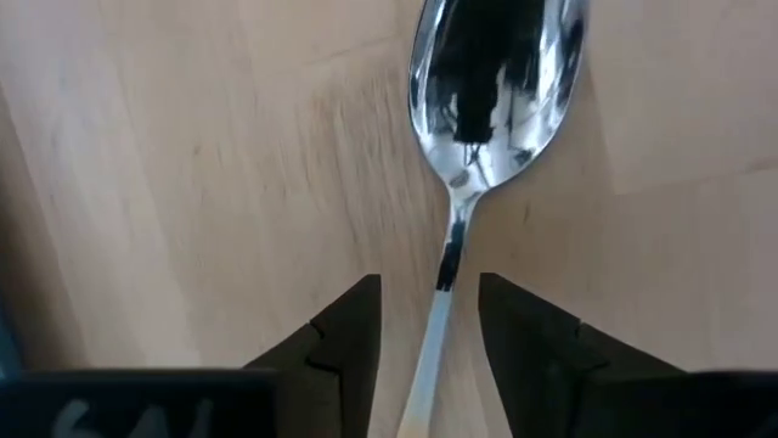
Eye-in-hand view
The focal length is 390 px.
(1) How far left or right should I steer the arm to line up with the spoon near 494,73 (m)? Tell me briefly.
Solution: Approximately 0.015 m right.
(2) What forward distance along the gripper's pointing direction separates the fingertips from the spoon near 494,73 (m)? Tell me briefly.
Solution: Close to 0.007 m.
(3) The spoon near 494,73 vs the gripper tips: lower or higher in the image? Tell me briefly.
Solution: The spoon near 494,73 is higher in the image.
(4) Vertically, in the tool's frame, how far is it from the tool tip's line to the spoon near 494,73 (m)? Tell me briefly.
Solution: 0.056 m up relative to the gripper axis.
